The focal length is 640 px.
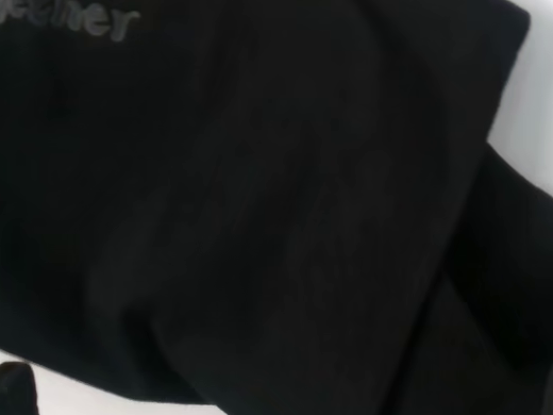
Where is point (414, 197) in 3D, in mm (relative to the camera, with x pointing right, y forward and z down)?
(45, 211, -3)

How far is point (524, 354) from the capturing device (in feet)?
0.695

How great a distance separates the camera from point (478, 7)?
206mm

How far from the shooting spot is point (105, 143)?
8.61 inches

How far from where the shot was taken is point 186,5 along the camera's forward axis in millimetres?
212

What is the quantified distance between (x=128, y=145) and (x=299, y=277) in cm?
7.4

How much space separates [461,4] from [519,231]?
0.074 meters

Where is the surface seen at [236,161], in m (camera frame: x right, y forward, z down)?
(-0.013, 0.213, -0.015)

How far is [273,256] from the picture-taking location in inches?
8.37

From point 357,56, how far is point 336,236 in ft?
0.192

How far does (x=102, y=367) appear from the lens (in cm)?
21.8

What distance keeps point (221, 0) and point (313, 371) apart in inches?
4.89

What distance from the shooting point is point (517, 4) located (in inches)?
8.13

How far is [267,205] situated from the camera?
21.2cm

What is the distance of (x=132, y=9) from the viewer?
0.215 m

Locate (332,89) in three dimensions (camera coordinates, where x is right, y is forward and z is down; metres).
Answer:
(0.018, 0.211, -0.038)

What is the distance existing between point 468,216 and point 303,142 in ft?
0.193

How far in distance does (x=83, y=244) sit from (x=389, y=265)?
102mm
